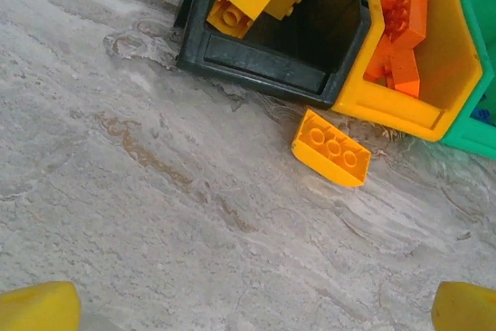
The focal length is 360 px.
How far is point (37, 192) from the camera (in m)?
0.188
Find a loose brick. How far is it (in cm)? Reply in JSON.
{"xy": [329, 148], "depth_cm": 27.5}
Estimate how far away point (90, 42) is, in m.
0.232
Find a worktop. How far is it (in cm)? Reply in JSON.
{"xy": [92, 187], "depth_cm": 20.2}
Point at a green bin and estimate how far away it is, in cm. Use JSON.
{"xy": [493, 136], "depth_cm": 33.8}
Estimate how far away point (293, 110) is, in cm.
29.1
